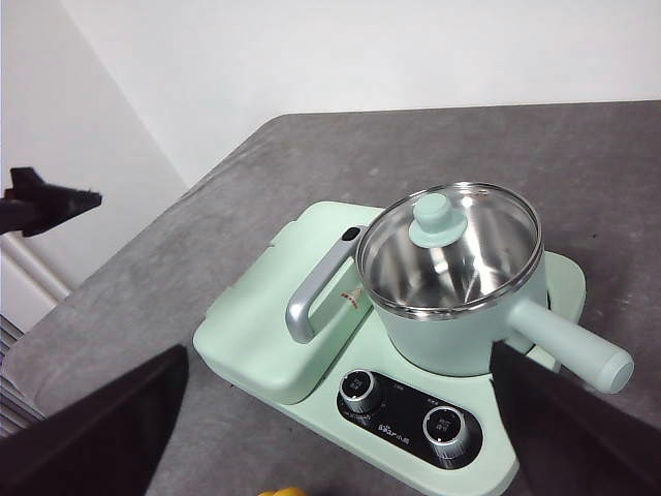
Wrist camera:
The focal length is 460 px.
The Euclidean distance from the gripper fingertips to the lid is 28.1 cm.
